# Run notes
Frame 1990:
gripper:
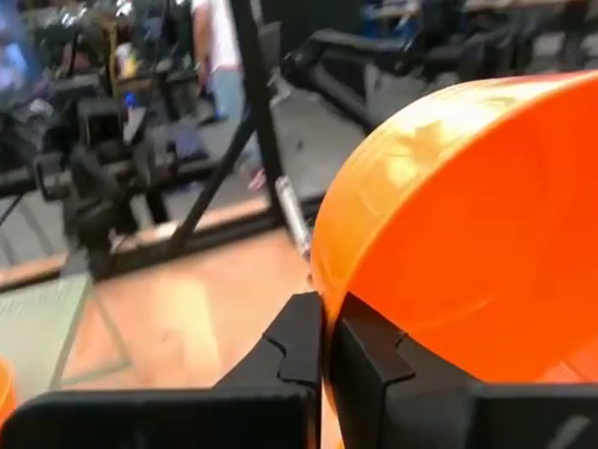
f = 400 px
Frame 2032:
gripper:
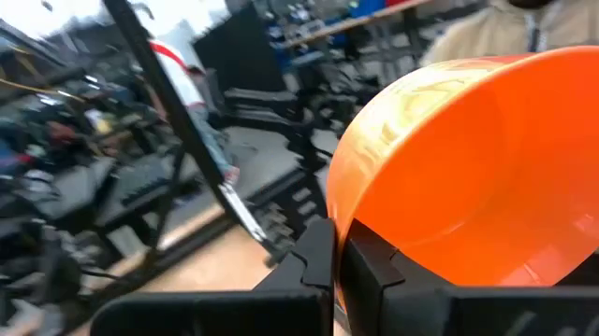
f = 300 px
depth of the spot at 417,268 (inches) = 2.6
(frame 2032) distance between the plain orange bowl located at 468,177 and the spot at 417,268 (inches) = 4.3
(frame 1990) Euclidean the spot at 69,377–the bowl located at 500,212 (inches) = 24.4
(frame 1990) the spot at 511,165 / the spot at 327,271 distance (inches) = 3.4
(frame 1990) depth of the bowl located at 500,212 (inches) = 6.1
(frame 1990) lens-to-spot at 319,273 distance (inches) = 4.2
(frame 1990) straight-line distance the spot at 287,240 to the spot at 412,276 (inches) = 27.3
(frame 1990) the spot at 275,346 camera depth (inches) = 2.8
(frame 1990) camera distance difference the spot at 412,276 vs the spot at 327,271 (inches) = 2.1
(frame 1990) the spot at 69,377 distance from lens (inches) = 22.1
